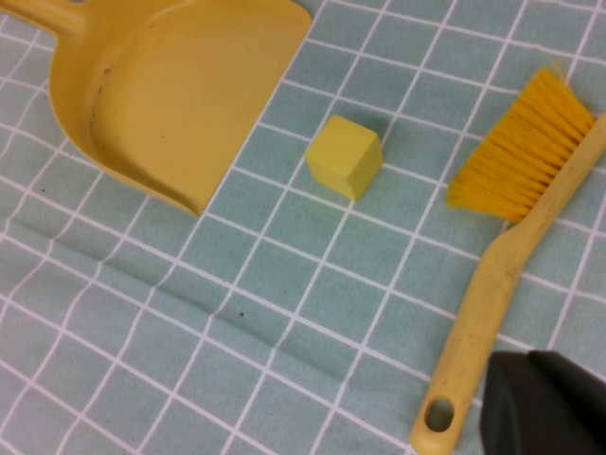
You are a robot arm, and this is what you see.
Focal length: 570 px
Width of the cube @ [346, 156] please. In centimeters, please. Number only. 4.7
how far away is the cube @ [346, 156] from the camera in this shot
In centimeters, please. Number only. 35.0
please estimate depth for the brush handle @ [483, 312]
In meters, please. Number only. 0.315
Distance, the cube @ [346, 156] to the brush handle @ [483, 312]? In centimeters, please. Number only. 12.1
